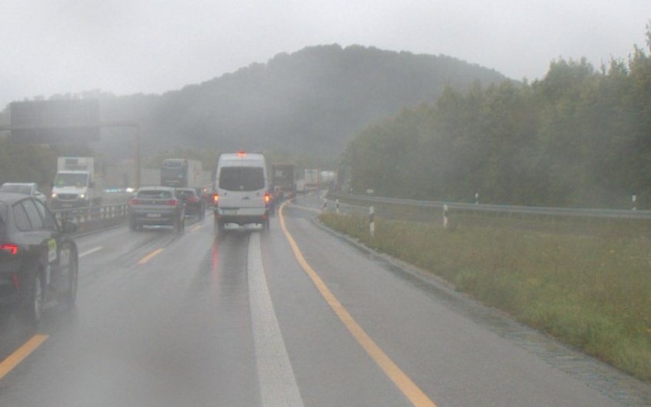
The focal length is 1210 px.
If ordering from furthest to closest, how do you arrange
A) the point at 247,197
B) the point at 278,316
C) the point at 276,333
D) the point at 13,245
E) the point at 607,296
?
the point at 247,197 > the point at 607,296 > the point at 278,316 > the point at 276,333 > the point at 13,245

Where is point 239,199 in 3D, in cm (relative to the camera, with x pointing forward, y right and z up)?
(4177, -300, 13)

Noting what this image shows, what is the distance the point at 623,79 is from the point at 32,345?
51752mm

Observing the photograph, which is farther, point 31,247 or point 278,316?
point 278,316

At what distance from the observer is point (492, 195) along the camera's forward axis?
75232 millimetres

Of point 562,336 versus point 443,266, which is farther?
point 443,266

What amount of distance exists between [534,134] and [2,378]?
62614 millimetres

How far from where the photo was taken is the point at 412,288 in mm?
18851

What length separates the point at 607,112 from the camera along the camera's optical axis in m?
58.3

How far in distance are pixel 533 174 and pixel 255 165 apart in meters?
29.6

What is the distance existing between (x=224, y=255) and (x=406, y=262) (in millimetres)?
16508

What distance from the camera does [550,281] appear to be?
19.3 meters

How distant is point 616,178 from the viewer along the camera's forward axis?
57231 millimetres

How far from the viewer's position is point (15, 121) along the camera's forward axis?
40.0 feet

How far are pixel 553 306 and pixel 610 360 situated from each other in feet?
11.3

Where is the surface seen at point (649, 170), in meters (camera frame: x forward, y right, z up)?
(55.56, 14.66, 1.44)

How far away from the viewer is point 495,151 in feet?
257

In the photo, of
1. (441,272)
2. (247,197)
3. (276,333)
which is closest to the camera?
(276,333)

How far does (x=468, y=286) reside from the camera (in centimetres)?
1943

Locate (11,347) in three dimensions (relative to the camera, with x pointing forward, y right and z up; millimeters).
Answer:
(12018, -3141, -1370)

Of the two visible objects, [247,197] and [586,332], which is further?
[247,197]

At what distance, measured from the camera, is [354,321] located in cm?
1444

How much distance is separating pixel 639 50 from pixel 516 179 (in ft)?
33.6
